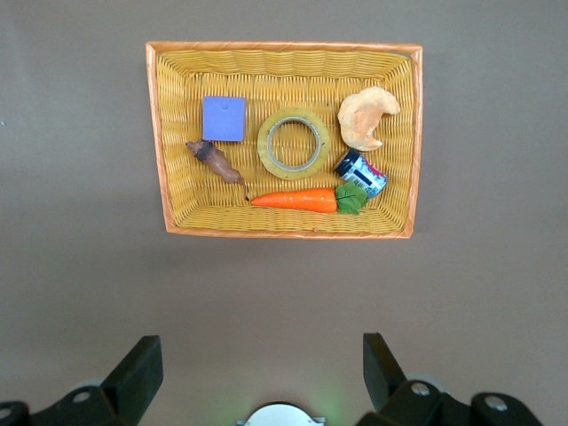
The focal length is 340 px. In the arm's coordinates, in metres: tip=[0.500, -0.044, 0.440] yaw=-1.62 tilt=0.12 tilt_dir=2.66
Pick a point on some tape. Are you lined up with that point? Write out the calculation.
Tape: pixel (266, 145)
Spot straight below the gripper: (289, 195)
Offset right in the image ≈ -0.033 m
Offset up in the image ≈ 0.081 m
Image right, in the arm's axes = (cos(yaw), sin(yaw)) = (cos(-1.62), sin(-1.62)) = (-0.049, -0.999)
Image up, in the arm's axes = (-sin(yaw), cos(yaw)) = (0.999, -0.049)
Move = offset right · image right + offset up · image up = -0.033 · (-0.049, -0.999) + 0.081 · (0.999, -0.049) = (0.083, 0.029) m
Target = tip + move = (0.500, -0.044) + (0.083, 0.029) = (0.583, -0.015) m
Length of the move = √(0.083² + 0.029²) = 0.088 m
Lined up (within 0.02 m)? 0.088 ≥ 0.02, so no
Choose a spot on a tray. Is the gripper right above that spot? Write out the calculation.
Tray: pixel (285, 46)
Spot straight below the gripper: (289, 195)
Offset right in the image ≈ -0.003 m
Offset up in the image ≈ 0.218 m
Image right, in the arm's axes = (cos(yaw), sin(yaw)) = (cos(-1.62), sin(-1.62)) = (-0.049, -0.999)
Image up, in the arm's axes = (-sin(yaw), cos(yaw)) = (0.999, -0.049)
Move = offset right · image right + offset up · image up = -0.003 · (-0.049, -0.999) + 0.218 · (0.999, -0.049) = (0.218, -0.008) m
Target = tip + move = (0.500, -0.044) + (0.218, -0.008) = (0.718, -0.052) m
Length of the move = √(0.218² + (-0.008)²) = 0.218 m
Lined up (within 0.02 m)? 0.218 ≥ 0.02, so no
